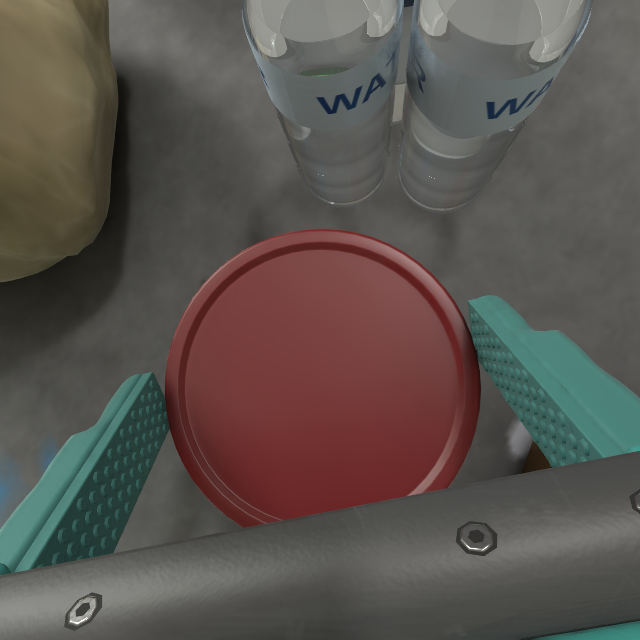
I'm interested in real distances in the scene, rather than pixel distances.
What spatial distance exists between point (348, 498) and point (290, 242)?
8.6 centimetres

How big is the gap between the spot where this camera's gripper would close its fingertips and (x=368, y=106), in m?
0.11

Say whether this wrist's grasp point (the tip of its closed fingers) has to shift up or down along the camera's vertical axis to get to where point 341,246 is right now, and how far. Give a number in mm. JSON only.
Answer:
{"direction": "up", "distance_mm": 39}

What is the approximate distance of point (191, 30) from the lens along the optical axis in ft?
1.05

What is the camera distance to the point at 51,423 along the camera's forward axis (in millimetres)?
302

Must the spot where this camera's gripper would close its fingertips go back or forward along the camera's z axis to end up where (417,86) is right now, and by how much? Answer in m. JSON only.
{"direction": "forward", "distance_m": 0.029}

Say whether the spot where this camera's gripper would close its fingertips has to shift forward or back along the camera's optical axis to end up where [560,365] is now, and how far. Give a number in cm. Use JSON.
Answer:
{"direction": "back", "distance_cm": 5.1}

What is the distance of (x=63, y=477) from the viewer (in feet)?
0.35

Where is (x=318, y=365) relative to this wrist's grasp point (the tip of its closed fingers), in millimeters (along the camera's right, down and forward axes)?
(2, 1, -1)

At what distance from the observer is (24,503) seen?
102 mm

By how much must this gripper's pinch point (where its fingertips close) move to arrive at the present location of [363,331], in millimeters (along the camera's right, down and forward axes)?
(17, -10, -2)

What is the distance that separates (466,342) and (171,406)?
0.10 m

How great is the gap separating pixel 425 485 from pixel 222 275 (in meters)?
0.10

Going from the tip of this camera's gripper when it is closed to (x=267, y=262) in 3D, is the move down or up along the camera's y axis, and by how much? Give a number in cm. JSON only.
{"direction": "up", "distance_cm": 3.4}

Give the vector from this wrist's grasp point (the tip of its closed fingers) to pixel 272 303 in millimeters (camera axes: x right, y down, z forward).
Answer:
(-14, -20, 3)

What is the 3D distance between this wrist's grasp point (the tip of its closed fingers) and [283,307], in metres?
0.02

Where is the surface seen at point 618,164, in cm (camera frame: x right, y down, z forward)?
(18.3, -9.5, 27.8)

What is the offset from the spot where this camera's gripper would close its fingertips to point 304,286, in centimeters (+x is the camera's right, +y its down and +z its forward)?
(-0.3, -2.5, 0.2)

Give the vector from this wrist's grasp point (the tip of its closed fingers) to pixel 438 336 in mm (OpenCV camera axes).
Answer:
(41, -9, -5)

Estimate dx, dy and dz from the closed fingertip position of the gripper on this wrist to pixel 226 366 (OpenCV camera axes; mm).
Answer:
(-29, 2, 2)
